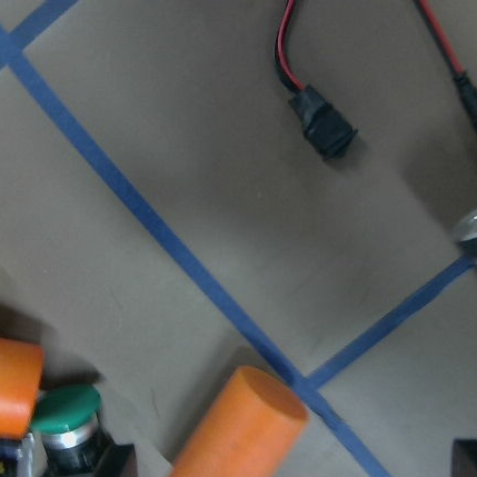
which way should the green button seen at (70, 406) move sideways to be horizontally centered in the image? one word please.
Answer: Right.
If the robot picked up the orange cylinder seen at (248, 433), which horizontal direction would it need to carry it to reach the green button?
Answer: Left.
